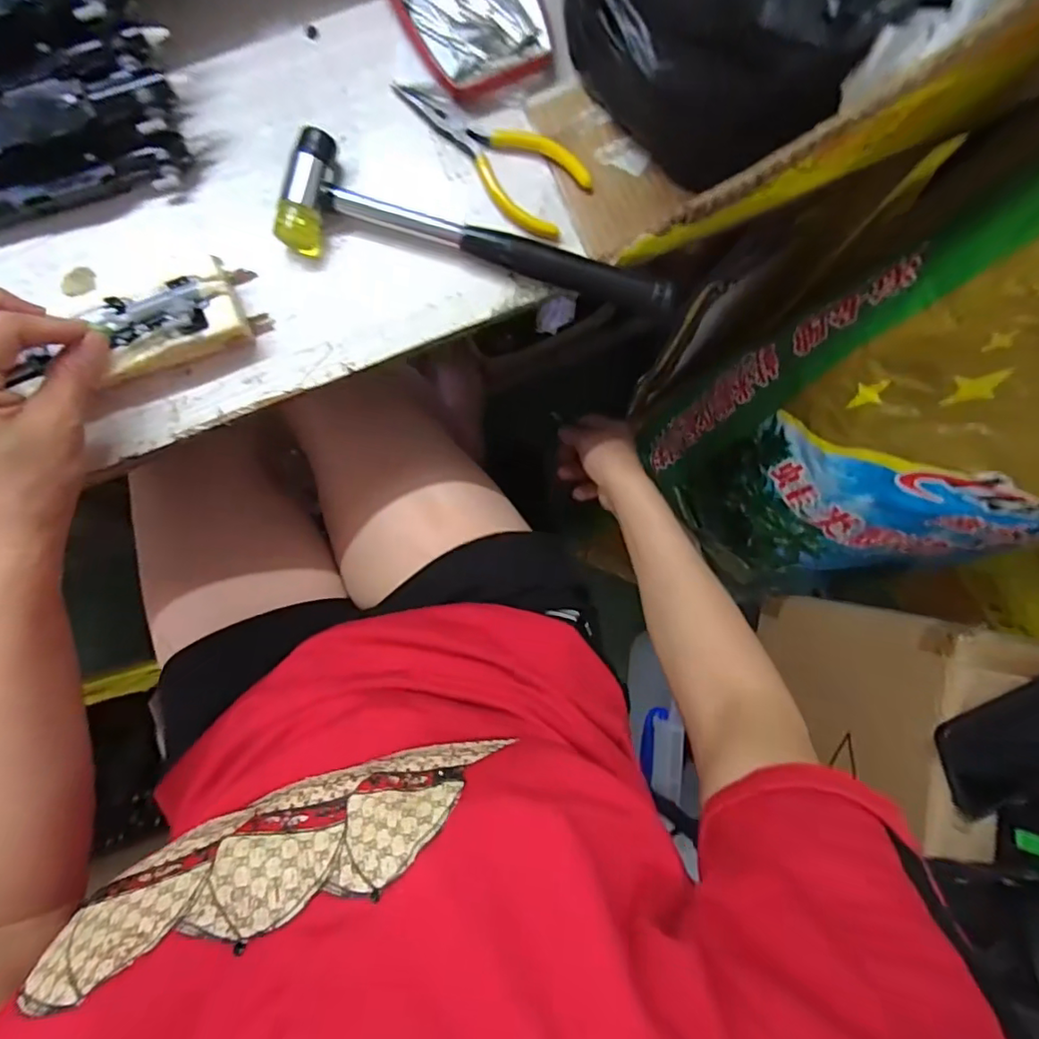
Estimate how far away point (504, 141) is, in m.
0.344
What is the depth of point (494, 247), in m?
0.332
